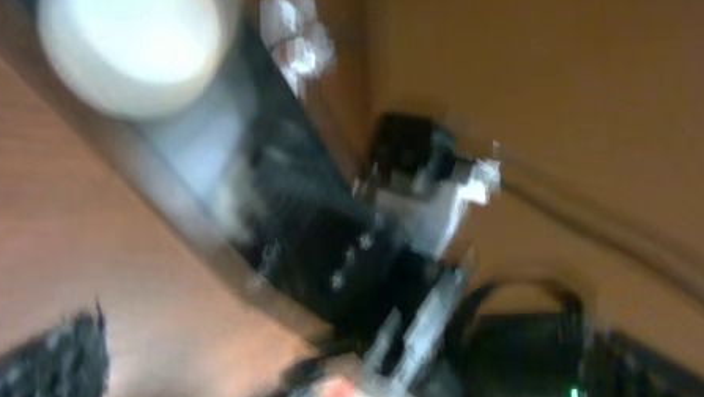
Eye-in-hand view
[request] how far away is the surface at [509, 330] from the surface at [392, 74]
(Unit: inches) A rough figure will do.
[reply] 31 inches
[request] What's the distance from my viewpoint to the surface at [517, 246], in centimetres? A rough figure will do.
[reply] 90 centimetres
